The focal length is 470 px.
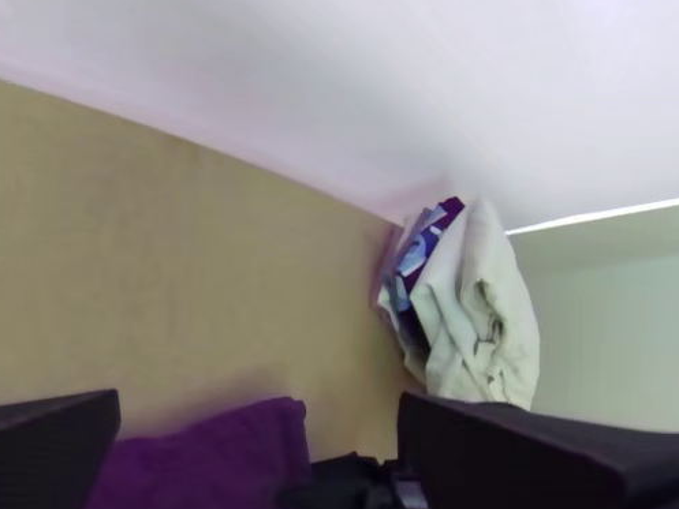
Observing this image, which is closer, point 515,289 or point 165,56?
point 165,56

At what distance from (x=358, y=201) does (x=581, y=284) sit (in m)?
1.578

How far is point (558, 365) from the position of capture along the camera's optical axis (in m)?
1.842

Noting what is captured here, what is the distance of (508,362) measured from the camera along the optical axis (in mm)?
611

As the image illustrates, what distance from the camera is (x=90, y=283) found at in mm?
306

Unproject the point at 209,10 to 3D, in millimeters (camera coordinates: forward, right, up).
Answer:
(324, -93, 194)

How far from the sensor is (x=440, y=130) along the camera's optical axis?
1.825 ft

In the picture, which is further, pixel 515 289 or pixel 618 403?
pixel 618 403

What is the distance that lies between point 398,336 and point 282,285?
241 mm

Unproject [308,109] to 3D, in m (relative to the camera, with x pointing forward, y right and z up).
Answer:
(0.483, -0.030, 0.153)

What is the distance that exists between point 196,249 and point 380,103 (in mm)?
248

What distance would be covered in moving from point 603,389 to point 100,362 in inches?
77.48

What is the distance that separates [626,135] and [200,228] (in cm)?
59.0

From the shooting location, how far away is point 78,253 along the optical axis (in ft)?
0.990

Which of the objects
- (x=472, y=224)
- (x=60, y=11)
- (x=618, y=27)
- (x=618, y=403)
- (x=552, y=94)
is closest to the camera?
(x=60, y=11)

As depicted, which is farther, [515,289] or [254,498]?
[515,289]

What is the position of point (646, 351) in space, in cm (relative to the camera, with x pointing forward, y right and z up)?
(163.1, 130.0, -36.5)

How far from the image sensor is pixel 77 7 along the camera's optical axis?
0.283 m

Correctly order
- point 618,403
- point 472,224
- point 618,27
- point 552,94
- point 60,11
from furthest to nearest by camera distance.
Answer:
point 618,403 → point 472,224 → point 552,94 → point 618,27 → point 60,11

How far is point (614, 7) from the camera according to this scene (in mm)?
330

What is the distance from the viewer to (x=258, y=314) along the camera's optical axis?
0.443 meters

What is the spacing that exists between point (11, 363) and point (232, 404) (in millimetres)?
201

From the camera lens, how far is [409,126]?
1.772 feet
